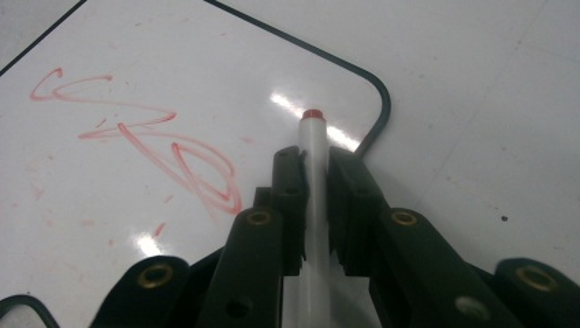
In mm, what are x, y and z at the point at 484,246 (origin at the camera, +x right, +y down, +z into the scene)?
(68, 29, 103)

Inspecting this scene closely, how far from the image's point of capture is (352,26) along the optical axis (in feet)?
0.490

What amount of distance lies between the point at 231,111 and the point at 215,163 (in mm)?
26

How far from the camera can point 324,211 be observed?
93 millimetres

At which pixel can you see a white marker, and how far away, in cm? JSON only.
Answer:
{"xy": [313, 129], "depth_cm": 11.1}

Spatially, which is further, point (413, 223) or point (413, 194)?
point (413, 194)

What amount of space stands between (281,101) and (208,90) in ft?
0.124

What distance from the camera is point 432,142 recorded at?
120 mm

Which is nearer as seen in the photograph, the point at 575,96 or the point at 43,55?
the point at 575,96

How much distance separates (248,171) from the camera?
0.124 m

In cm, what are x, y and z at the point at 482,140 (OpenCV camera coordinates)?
(7.6, -0.9, 11.7)

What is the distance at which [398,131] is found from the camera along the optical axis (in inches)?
4.87

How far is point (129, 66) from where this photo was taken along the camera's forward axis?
0.529ft

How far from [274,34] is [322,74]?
37 mm

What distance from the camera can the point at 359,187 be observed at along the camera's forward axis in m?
0.074

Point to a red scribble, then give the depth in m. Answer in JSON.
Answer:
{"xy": [151, 137], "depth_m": 0.140}

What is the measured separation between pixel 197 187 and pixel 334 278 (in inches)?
2.62

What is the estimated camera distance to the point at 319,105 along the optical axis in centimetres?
13.0

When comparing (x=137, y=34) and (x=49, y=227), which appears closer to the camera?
(x=49, y=227)
